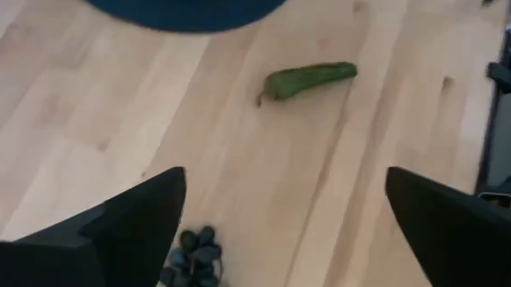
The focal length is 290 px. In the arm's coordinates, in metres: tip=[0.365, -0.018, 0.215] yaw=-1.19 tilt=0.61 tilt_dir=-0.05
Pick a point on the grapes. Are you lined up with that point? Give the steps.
Grapes: at (193, 252)
Spot straight below the gripper: (215, 186)
Offset right in the picture ~ -0.022 m
Offset up in the picture ~ -0.064 m
Picture right, in the arm's axes = (cos(yaw), sin(yaw)) = (cos(-1.19), sin(-1.19)) = (0.372, -0.928)
Picture up, in the arm's axes = (-sin(yaw), cos(yaw)) = (0.928, 0.372)
Move = offset right * picture right + offset up * picture up = -0.022 * (0.372, -0.928) + (-0.064) * (0.928, 0.372) = (-0.068, -0.003) m
Target = tip + move = (0.365, -0.018) + (-0.068, -0.003) = (0.297, -0.021) m
Distance to move = sqrt((-0.068)**2 + (-0.003)**2) = 0.068 m
Lined up (within 0.02 m)? 0.068 >= 0.02, so no
